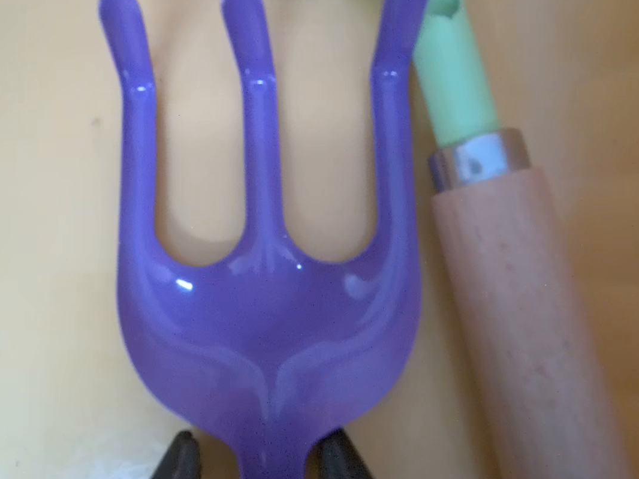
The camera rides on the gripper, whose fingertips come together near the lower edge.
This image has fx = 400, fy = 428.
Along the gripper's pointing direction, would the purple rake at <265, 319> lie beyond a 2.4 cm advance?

No.

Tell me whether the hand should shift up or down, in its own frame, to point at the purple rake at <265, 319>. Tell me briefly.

It's up in the gripper's frame.

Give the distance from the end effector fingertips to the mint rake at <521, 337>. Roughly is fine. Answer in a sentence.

The mint rake at <521, 337> is located 6 cm from the end effector's fingertips.

